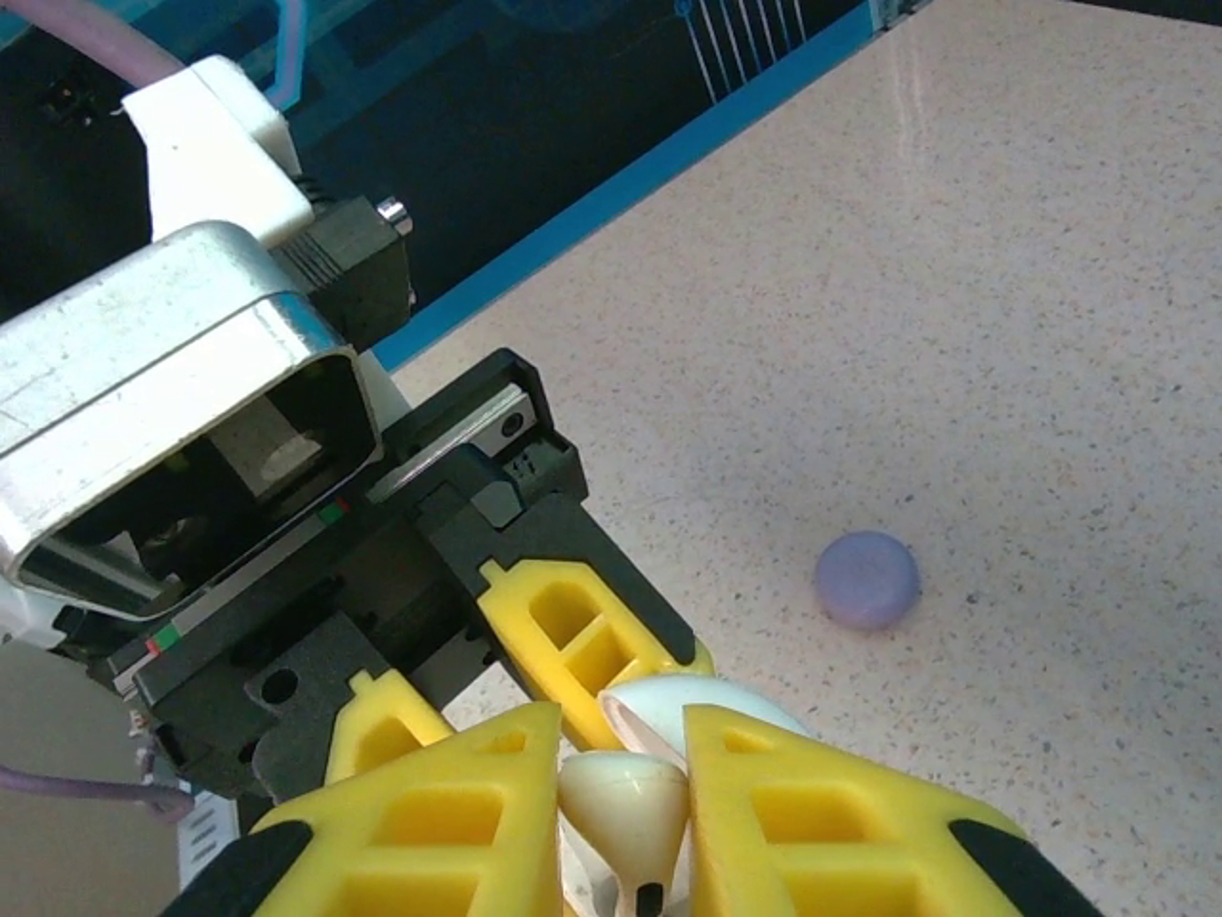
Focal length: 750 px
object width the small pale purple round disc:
1.9 inches
